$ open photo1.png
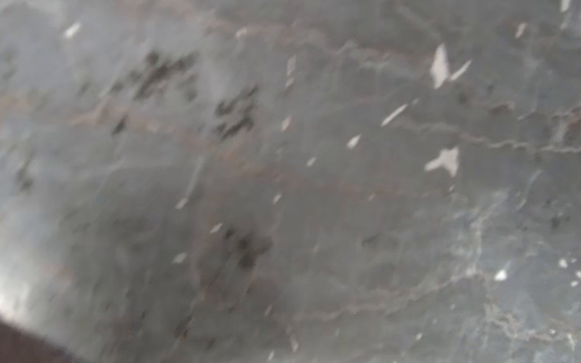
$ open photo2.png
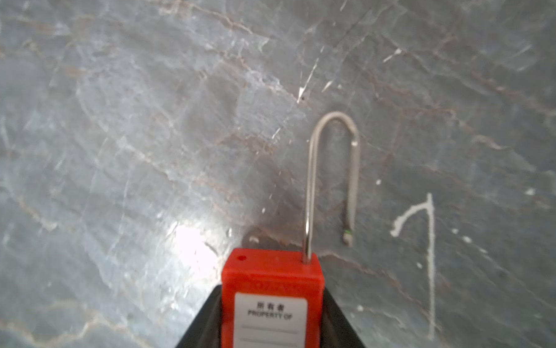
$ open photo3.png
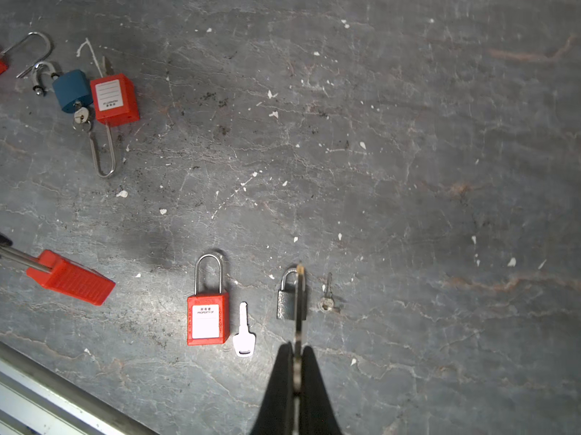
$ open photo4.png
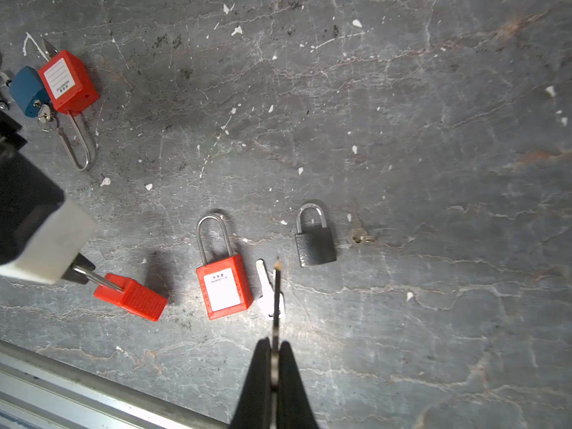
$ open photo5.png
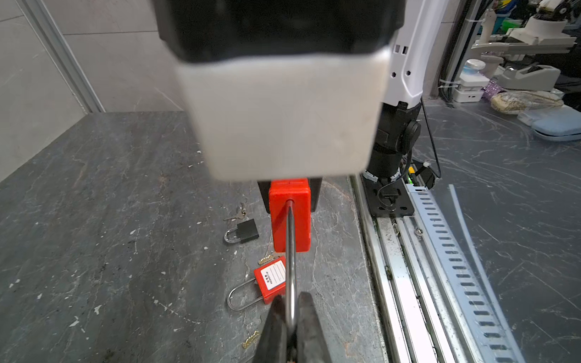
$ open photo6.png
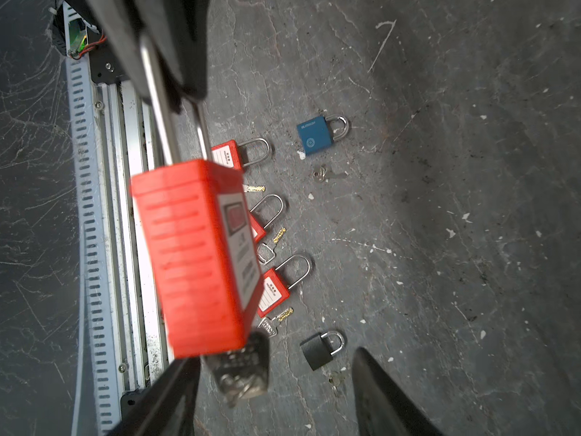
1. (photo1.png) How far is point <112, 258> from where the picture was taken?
The picture puts point <112, 258> at a depth of 8.4 cm.
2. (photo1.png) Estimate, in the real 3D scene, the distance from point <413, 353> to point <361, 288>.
The distance of point <413, 353> from point <361, 288> is about 3.3 cm.
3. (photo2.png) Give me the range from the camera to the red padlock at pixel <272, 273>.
The distance between the lens and the red padlock at pixel <272, 273> is 7.9 cm.
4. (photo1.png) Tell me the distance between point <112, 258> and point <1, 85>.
The actual distance between point <112, 258> and point <1, 85> is close to 4.2 cm.
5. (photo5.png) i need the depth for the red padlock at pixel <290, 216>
The depth at the red padlock at pixel <290, 216> is 10.7 cm.
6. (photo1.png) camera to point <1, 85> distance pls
The picture puts point <1, 85> at a depth of 7.0 cm.
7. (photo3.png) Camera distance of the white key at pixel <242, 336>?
From the look of it, the white key at pixel <242, 336> is 26.8 cm from the camera.
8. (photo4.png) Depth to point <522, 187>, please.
Point <522, 187> lies at roughly 20.3 cm from the camera.
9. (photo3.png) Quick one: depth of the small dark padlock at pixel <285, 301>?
From the look of it, the small dark padlock at pixel <285, 301> is 26.2 cm from the camera.
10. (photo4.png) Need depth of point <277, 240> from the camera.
Point <277, 240> is at a depth of 22.5 cm.
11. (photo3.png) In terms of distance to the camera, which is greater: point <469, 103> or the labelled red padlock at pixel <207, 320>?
Between point <469, 103> and the labelled red padlock at pixel <207, 320>, the one lying at greater depth is point <469, 103>.
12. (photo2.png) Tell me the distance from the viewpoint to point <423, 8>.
Relative to the camera, point <423, 8> sits at a depth of 9.5 cm.
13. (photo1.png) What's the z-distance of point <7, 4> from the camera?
From where the picture was taken, point <7, 4> is about 6.8 cm away.
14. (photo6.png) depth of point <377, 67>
From the look of it, point <377, 67> is 31.8 cm from the camera.
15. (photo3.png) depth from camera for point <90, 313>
From where the picture was taken, point <90, 313> is about 27.5 cm away.
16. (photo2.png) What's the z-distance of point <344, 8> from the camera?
Along the camera's viewing axis, point <344, 8> is 9.4 cm out.
